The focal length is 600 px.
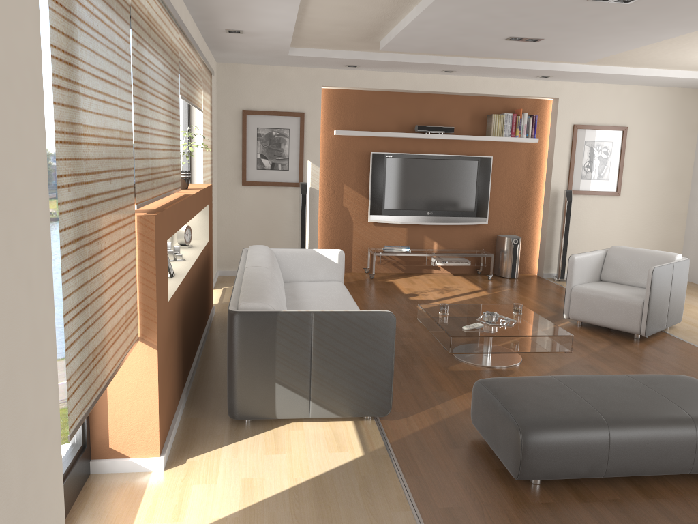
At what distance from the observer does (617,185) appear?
26.0 feet

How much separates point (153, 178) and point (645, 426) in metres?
2.64

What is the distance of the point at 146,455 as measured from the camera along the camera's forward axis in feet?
9.31

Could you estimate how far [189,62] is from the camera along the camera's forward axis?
444 cm

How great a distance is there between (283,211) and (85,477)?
195 inches

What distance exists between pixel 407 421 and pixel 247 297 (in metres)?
1.16

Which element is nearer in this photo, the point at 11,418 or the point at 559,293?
the point at 11,418

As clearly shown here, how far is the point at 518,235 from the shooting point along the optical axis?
26.7 ft

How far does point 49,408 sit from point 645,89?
808 cm

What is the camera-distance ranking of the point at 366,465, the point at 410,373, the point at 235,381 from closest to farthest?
the point at 366,465, the point at 235,381, the point at 410,373

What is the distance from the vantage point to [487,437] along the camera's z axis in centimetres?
308

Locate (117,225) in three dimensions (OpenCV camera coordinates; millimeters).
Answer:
(-890, -140, 2324)

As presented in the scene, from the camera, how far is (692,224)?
26.3 feet

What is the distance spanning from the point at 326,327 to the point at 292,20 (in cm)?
265

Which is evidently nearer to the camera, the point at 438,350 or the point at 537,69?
the point at 438,350

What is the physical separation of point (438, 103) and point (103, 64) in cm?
607

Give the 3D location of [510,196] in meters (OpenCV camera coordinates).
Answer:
(2.14, -0.87, 8.02)

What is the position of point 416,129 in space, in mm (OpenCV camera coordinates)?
(845, -1669, 7609)

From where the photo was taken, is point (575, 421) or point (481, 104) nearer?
point (575, 421)

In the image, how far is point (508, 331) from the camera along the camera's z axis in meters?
4.31

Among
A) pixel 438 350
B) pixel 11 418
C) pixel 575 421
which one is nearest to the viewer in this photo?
pixel 11 418

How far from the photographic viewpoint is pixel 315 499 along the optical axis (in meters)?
2.65

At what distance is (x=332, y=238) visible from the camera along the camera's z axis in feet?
25.6
